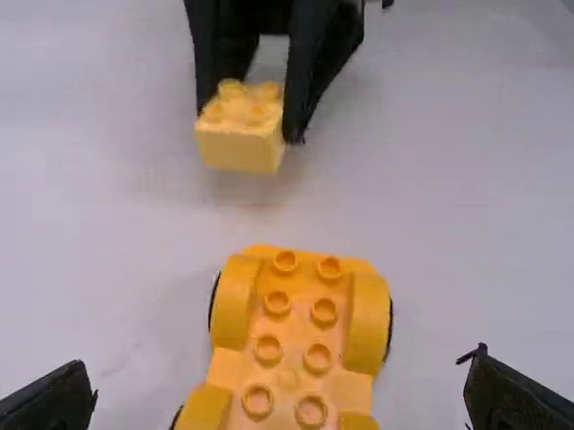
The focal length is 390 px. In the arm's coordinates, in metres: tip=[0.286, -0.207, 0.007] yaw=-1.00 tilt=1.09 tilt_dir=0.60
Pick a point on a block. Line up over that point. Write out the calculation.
Block: pixel (238, 127)
Spot straight below the gripper: (282, 400)
Gap right in the image ≈ -0.014 m
Gap up in the image ≈ 0.095 m
Image right, in the arm's axes = (cos(yaw), sin(yaw)) = (cos(-1.00), sin(-1.00)) = (0.540, -0.841)
Image up, in the arm's axes = (-sin(yaw), cos(yaw)) = (0.841, 0.540)
Move = gap right × image right + gap up × image up = -0.014 × (0.540, -0.841) + 0.095 × (0.841, 0.540) = (0.072, 0.063) m
Target = tip + move = (0.286, -0.207) + (0.072, 0.063) = (0.358, -0.144) m
Length of the move = √(0.072² + 0.063²) = 0.096 m
Lined up before the move (within 0.02 m)? 0.096 ≥ 0.02, so no
